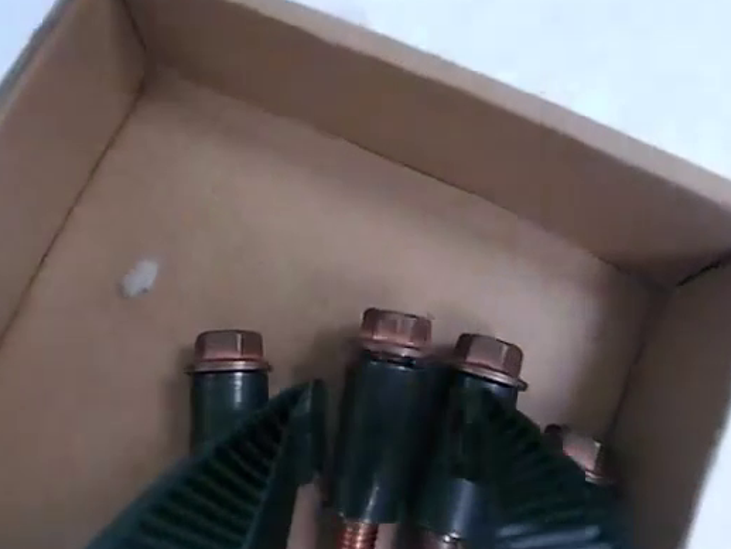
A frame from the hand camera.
[request] Can you tell how far pixel [429, 276] is from the camera?
[reply] ~15.8 cm
[request] Pixel [429, 303] and pixel [429, 276]: distance?
[reply] ~0.7 cm
[request] camera to pixel [441, 295] distance pls
[reply] ~15.7 cm
[request] Depth-wise, how much farther is pixel [659, 9] than pixel [272, 4]?
[reply] ~4.9 cm
[request] What is the depth value of pixel [627, 304]?
[reply] ~15.6 cm
[request] How far is pixel [429, 303] from me, looking through this camera?
[reply] ~15.7 cm
[request] Could you work out the distance between pixel [726, 473] and pixel [441, 295]?
[reply] ~7.8 cm
[request] I want to know how far pixel [659, 9] is from pixel [627, 304].
[reply] ~8.4 cm
